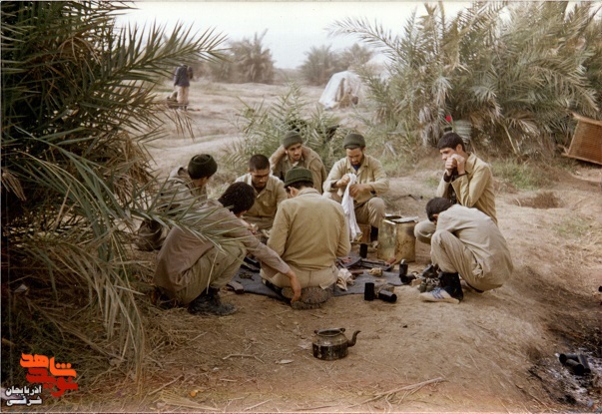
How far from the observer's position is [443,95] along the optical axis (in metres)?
11.5

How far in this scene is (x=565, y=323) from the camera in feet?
19.9

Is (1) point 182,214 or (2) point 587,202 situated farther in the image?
(2) point 587,202

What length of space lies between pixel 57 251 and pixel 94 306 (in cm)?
57

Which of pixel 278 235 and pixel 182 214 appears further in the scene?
pixel 278 235

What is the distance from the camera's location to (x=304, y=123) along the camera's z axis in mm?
9672

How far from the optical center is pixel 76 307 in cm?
415

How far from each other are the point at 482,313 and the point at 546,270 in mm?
2398

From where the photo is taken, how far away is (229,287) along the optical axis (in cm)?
598

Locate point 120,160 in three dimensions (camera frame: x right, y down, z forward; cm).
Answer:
(-129, -33, 420)

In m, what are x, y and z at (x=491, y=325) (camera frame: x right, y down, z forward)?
(1.73, 1.08, 5.35)

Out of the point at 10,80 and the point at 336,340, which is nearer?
the point at 10,80

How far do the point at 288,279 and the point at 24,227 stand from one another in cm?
246

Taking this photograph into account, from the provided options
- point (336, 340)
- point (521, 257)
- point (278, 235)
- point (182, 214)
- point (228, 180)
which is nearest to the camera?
point (182, 214)

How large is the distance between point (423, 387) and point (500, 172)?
28.5 feet

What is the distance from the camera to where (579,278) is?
7.52m

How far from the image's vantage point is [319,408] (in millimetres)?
3711

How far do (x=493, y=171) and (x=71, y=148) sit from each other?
9643 millimetres

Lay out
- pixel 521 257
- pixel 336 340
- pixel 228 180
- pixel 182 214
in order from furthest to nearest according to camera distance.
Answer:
1. pixel 228 180
2. pixel 521 257
3. pixel 336 340
4. pixel 182 214

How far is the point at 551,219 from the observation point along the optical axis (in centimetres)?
955

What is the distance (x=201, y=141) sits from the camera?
13.5 metres

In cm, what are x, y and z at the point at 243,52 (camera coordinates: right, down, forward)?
(-206, -551, 2092)

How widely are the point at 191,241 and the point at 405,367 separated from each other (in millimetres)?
2067
